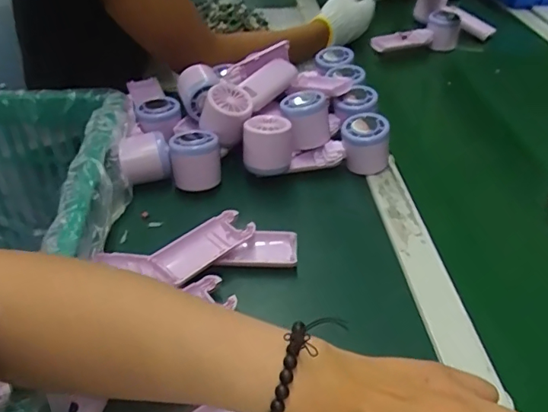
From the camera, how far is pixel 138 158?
57.3 centimetres

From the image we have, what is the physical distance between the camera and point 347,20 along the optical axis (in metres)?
0.862

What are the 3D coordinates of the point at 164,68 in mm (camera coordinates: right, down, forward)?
(-168, -212, 766)

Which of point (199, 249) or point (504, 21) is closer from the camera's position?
point (199, 249)

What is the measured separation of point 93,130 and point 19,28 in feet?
1.389

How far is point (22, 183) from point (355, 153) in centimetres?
46.3

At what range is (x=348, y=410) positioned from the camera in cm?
28.0

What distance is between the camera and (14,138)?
0.693 metres

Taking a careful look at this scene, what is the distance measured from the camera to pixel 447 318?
0.451 meters

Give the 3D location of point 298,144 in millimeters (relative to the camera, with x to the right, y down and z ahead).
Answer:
(30, -75, 605)

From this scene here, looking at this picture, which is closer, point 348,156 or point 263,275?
point 263,275

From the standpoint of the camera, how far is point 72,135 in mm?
708

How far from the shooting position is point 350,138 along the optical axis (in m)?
0.590

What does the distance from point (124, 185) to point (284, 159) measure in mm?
179

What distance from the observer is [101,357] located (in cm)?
29.1

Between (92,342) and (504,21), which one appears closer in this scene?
(92,342)

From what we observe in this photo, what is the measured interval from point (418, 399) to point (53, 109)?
57.0 centimetres

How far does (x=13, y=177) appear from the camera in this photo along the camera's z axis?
0.694m

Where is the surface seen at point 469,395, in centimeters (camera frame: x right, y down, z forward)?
(11.4, 11.0, 29.0)

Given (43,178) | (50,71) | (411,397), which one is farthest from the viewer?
(50,71)

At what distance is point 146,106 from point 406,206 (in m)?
0.337

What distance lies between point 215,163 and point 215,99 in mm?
75

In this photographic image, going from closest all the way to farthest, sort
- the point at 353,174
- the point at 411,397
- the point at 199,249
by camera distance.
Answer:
the point at 411,397, the point at 199,249, the point at 353,174
